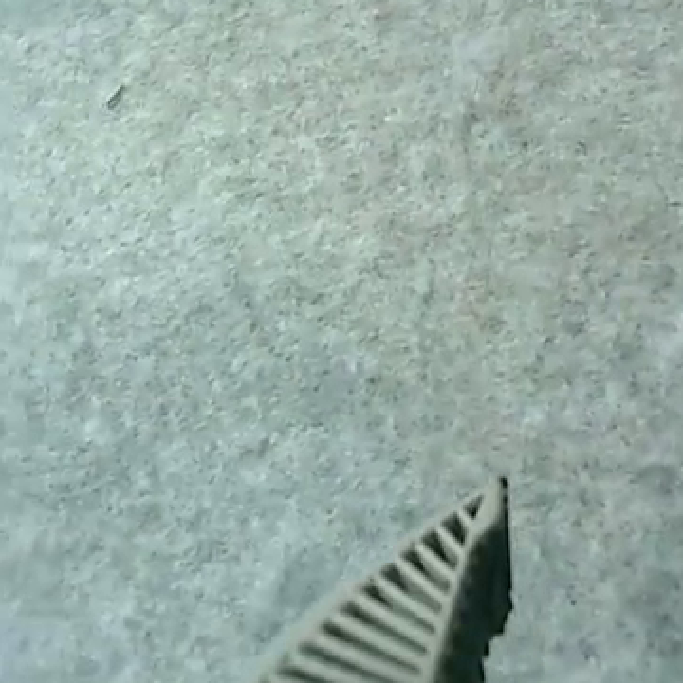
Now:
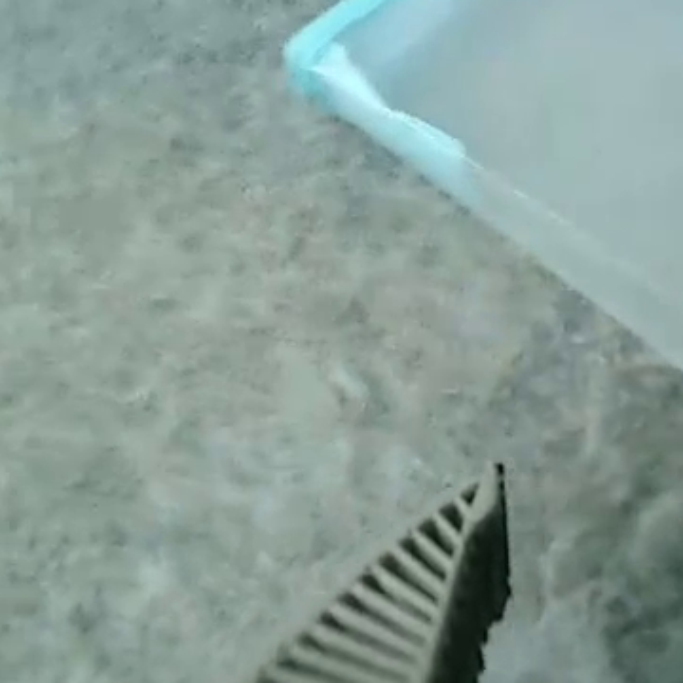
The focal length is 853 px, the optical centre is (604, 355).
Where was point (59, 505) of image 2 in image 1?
[603, 240]
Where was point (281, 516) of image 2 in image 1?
out of view
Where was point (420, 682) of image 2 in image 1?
on the gripper
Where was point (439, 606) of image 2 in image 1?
on the gripper
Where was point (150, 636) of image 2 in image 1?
[676, 374]
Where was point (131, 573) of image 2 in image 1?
[664, 313]
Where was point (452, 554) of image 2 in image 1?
on the gripper
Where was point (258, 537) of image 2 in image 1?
out of view
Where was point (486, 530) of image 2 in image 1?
on the gripper
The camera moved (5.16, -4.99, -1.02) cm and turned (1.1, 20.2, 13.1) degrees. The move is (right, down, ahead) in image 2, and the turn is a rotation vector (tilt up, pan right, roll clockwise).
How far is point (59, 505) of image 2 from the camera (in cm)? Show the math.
Same point in image 1: (603, 240)
Lens distortion: small
Corrected for the turn = (603, 240) rotated by (-1.1, -20.2, -13.1) degrees = (265, 289)
Parallax in y = 289 - 505 = -216 px
Pixels from centre = 289 - 355 = -66 px
Depth = (focal length * move down - pixels from centre * move ahead) / parallax = (853 * (-4.99) - (-66) * (-1.02)) / (-216) = (-4256.47 - 67.32) / (-216) = -4323.79 / (-216) = 20.0 cm
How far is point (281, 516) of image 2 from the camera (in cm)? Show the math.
Same point in image 1: out of view, so can't triangulate
Depth by eye ≈ 19.6 cm
